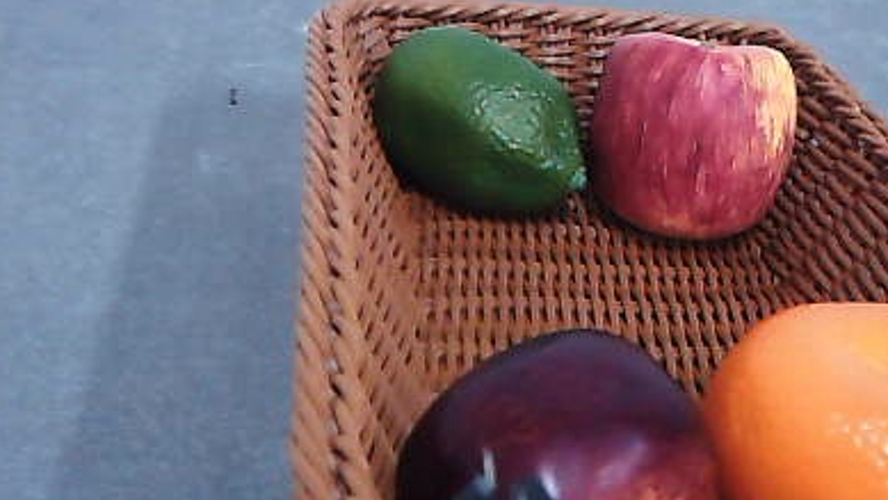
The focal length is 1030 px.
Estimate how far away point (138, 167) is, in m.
0.39
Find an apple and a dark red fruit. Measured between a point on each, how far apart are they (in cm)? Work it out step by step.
Apple: at (692, 135), depth: about 33.5 cm
Dark red fruit: at (576, 437), depth: about 20.2 cm
Offset in the image plane: about 8.8 cm
Depth offset = 33.5 - 20.2 = 13.3 cm
Distance = sqrt(offset in the image plane^2 + depth offset^2) = sqrt(8.8^2 + 13.3^2) = 15.9 cm
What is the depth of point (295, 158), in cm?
41.4
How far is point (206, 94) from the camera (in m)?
0.45
